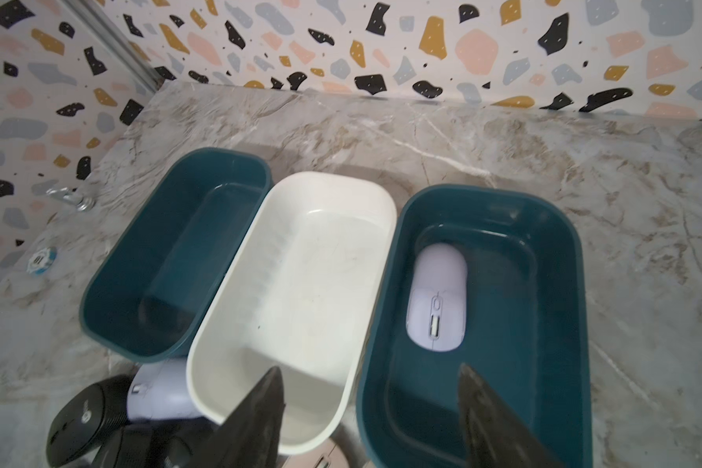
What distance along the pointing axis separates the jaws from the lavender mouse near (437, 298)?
14.2 centimetres.

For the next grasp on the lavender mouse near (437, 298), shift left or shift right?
Right.

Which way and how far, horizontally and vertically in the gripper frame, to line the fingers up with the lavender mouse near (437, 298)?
Right 6.3 centimetres; down 8.2 centimetres.

